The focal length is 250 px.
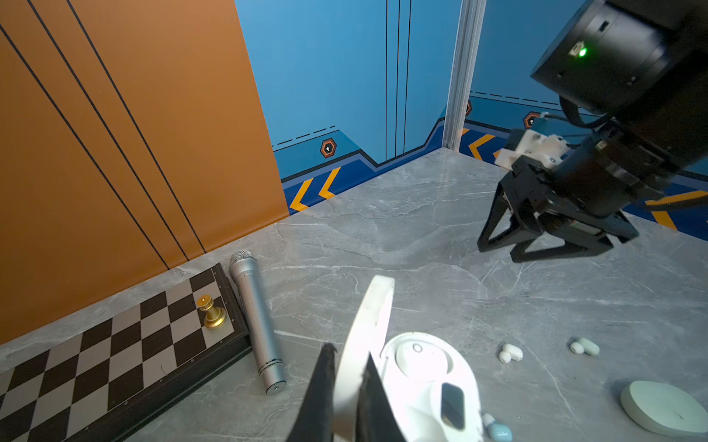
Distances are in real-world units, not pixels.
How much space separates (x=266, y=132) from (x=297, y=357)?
0.40 meters

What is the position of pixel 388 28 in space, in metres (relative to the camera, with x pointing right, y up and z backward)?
(0.098, 0.401, -0.564)

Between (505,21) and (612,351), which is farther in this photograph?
(505,21)

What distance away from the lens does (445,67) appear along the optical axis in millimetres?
715

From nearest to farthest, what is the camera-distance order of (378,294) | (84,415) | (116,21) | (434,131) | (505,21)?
1. (378,294)
2. (84,415)
3. (116,21)
4. (505,21)
5. (434,131)

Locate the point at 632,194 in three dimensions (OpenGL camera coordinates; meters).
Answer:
(0.223, 0.016, -0.192)

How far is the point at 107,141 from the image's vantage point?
38.3 cm

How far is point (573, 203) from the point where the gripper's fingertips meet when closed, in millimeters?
240

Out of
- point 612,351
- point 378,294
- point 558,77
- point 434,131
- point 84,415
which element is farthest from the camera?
point 434,131

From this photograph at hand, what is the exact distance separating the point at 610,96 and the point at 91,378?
57.7cm

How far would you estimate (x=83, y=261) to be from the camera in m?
0.43

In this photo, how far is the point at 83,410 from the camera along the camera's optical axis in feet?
0.92

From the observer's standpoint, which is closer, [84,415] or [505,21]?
[84,415]

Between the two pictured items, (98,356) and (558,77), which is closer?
(558,77)

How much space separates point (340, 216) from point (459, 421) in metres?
0.50

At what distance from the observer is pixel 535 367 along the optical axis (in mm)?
305

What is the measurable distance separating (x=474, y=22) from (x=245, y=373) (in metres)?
0.89

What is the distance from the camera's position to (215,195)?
509 millimetres

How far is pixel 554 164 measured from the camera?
0.24 m

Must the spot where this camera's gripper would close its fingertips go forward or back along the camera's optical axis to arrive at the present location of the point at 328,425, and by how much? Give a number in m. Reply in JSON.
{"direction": "back", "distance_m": 0.033}

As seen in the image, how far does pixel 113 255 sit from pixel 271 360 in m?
0.37

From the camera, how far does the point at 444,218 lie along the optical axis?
53.6 cm

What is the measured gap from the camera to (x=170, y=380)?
0.30m

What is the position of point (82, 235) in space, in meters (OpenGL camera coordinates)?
(-0.440, -0.030, -0.415)

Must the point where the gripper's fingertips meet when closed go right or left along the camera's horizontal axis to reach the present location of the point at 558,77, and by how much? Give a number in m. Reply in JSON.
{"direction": "right", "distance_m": 0.156}

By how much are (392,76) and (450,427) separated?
26.77 inches

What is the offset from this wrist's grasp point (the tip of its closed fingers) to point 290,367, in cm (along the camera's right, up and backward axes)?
(-7.2, -13.8, -23.7)
